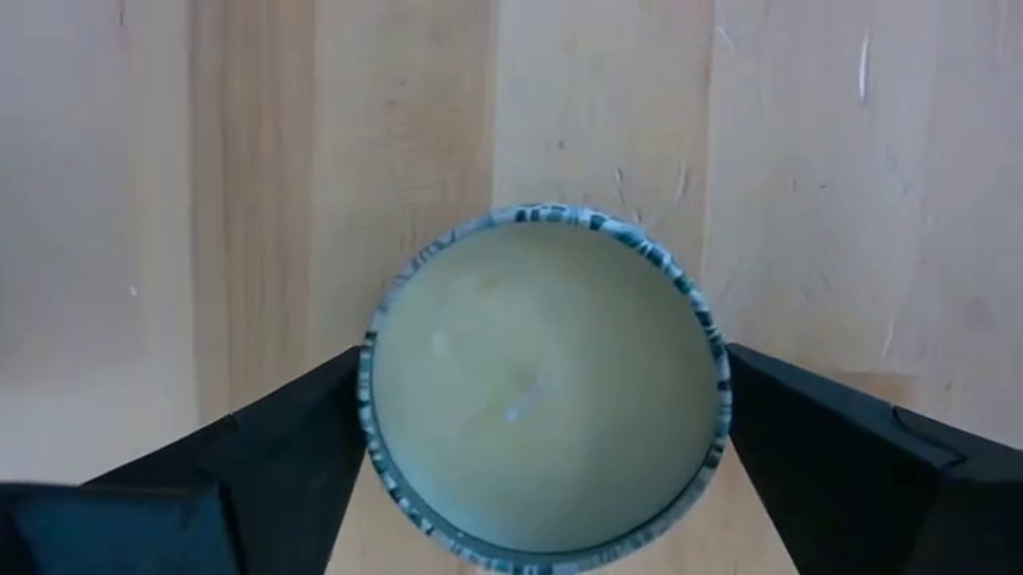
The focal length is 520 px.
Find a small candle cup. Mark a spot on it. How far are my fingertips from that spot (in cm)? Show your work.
Where the fingertips would meet: at (559, 373), depth ≈ 10.9 cm
Small candle cup: at (545, 390), depth ≈ 9.5 cm
Ahead = object depth - fingertip depth = 9.5 - 10.9 = -1.4 cm
Right of the fingertips ≈ -0.4 cm
Down from the fingertips ≈ 0.1 cm
Distance = √(ahead² + right² + down²) = √((-1.4)² + (-0.4)² + 0.1²) = 1.5 cm
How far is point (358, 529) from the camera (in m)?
0.117
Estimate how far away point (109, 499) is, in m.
0.043
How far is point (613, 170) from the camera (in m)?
0.107
